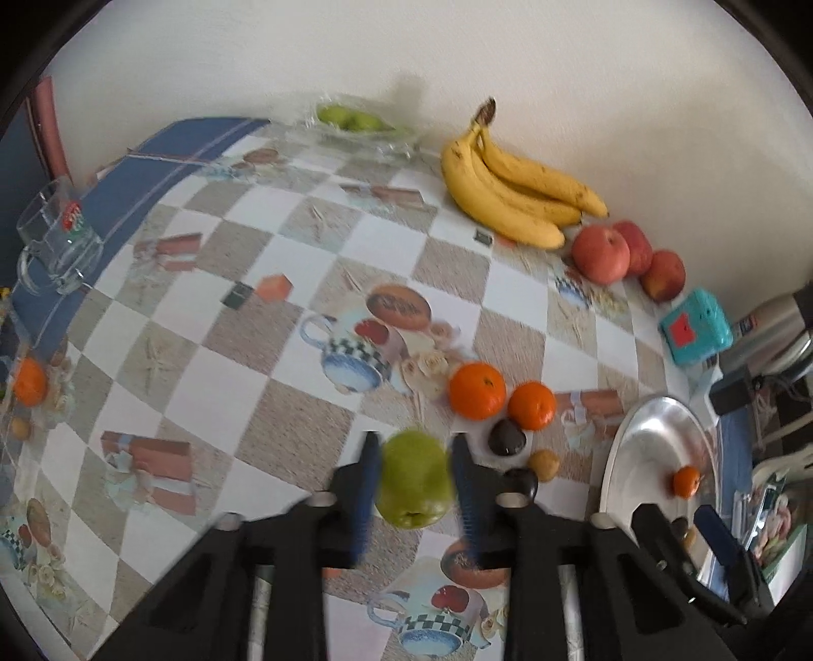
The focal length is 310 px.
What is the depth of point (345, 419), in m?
0.202
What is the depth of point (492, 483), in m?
0.088
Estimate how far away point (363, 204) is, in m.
0.292
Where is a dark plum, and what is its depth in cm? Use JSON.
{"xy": [507, 438], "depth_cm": 20.0}
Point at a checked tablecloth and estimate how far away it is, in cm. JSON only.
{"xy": [244, 326], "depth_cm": 21.2}
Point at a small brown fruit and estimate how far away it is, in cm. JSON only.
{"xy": [544, 466], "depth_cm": 19.4}
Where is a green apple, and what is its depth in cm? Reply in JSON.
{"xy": [415, 486], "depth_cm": 11.4}
